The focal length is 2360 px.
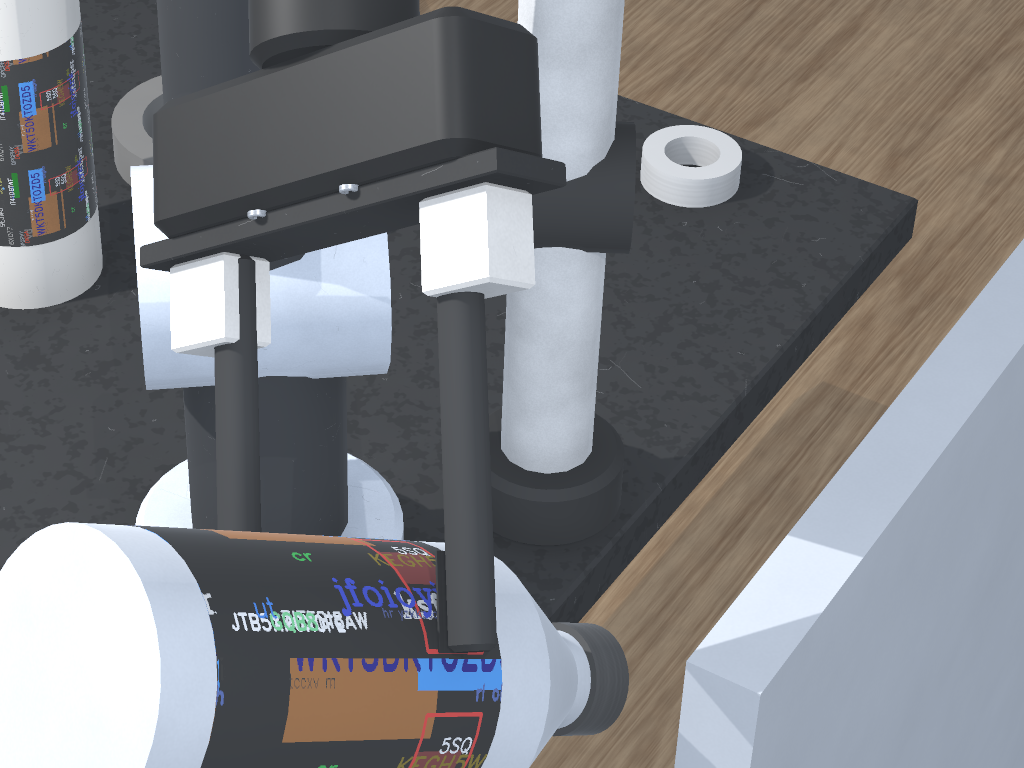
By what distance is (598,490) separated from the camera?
1095 millimetres

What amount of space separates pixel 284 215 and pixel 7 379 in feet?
2.088

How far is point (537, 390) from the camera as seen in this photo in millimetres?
1068

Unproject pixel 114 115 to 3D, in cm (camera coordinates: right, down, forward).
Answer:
(-22.6, -15.3, 134.5)

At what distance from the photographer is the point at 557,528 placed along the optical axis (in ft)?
3.602

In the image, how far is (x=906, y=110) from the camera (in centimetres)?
303.3

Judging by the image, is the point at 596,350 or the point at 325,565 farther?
the point at 596,350

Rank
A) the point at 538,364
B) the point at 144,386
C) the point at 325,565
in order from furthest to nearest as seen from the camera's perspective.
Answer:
the point at 144,386 > the point at 538,364 > the point at 325,565

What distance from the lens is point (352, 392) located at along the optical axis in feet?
3.919

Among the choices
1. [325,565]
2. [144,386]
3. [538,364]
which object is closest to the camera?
[325,565]

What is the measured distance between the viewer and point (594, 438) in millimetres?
1118

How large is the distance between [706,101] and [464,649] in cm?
253.8

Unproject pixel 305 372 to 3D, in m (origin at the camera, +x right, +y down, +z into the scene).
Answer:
(-0.085, -0.005, 0.972)

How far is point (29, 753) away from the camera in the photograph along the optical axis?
0.519m

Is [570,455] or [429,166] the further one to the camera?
[570,455]

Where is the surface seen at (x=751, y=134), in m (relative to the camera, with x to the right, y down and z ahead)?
(0.301, -0.314, 2.976)

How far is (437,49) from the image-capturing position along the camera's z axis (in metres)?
0.550

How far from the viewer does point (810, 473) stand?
97.04 inches

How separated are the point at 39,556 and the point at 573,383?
56.1cm

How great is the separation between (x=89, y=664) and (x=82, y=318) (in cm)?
74.6

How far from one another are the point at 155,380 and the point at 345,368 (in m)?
0.077

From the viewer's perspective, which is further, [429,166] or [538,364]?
[538,364]

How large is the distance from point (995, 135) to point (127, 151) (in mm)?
1877
